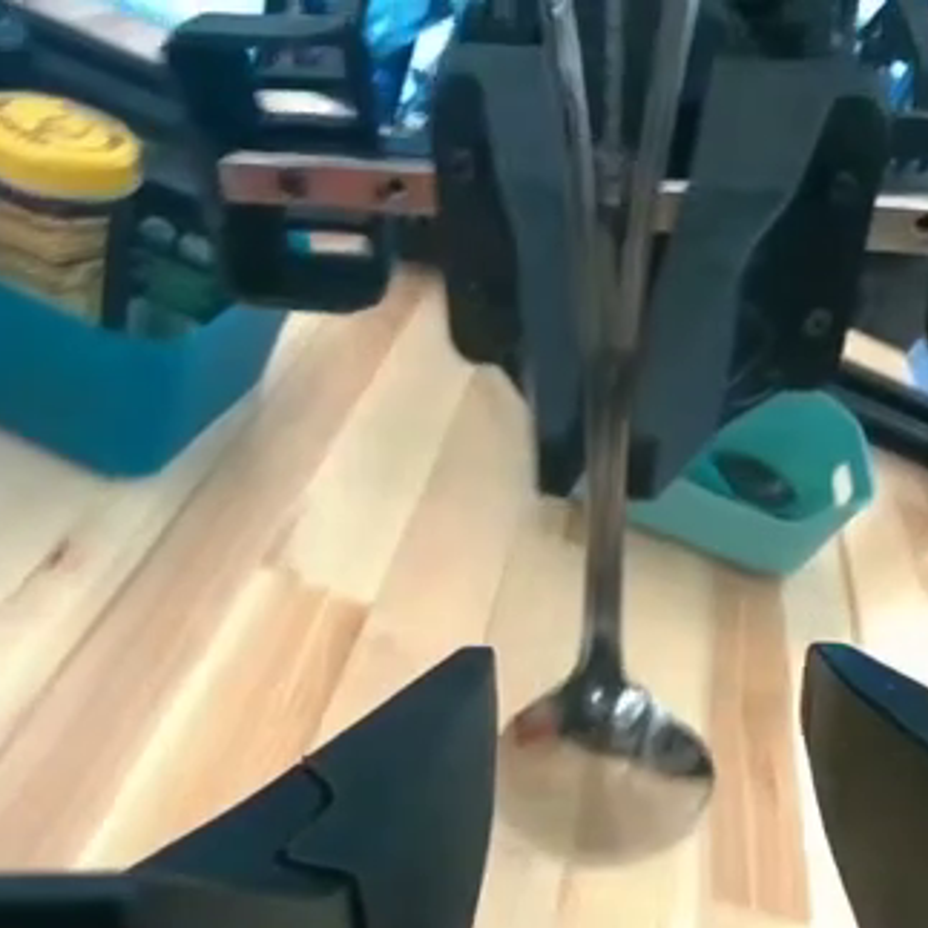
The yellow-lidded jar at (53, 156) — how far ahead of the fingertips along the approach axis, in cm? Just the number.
20.9

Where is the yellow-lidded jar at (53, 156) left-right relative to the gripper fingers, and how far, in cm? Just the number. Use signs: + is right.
-17.3

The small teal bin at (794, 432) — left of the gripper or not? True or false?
False.

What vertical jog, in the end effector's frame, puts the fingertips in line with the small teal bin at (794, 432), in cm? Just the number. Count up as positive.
-6.8

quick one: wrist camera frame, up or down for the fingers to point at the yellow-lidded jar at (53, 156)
up

